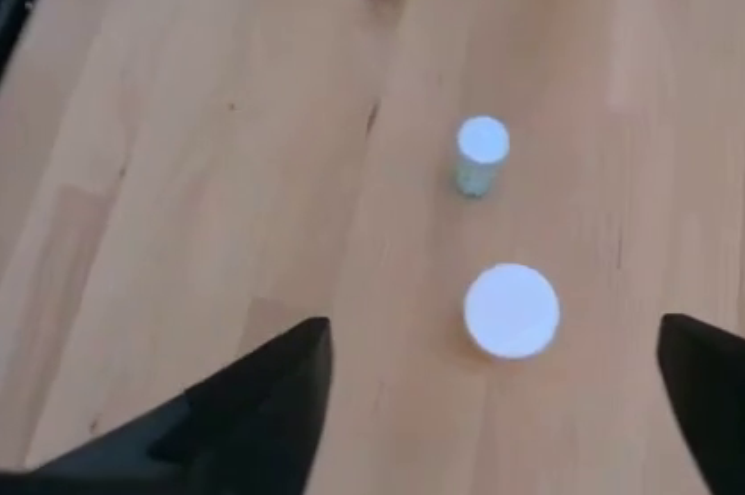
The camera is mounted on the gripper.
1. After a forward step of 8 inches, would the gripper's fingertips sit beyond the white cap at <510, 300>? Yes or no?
Yes
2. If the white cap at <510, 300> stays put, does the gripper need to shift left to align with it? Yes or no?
No
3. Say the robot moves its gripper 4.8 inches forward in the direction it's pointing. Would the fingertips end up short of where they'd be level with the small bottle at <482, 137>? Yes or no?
Yes
